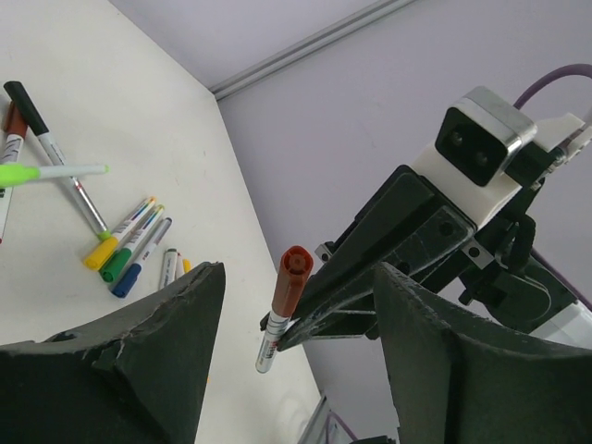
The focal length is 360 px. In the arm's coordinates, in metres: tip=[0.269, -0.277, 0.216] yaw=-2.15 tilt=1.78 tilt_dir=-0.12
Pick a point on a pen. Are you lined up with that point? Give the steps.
Pen: at (15, 88)
Going straight down, the gripper lands at: (281, 276)
Offset right in the picture ~ -0.157 m
Offset up in the picture ~ 0.160 m
Picture right, in the arm's axes = (cos(yaw), sin(yaw)) = (cos(-2.15), sin(-2.15)) = (-0.547, -0.837)
Picture up, in the arm's axes = (-sin(yaw), cos(yaw)) = (0.837, -0.547)
Move = offset right * picture right + offset up * picture up = -0.157 * (-0.547, -0.837) + 0.160 * (0.837, -0.547) = (0.220, 0.044) m
Target = tip + move = (0.269, -0.277) + (0.220, 0.044) = (0.489, -0.233) m
Distance to move = sqrt(0.220**2 + 0.044**2) = 0.224 m
Lined up (within 0.02 m)? 0.224 >= 0.02, so no
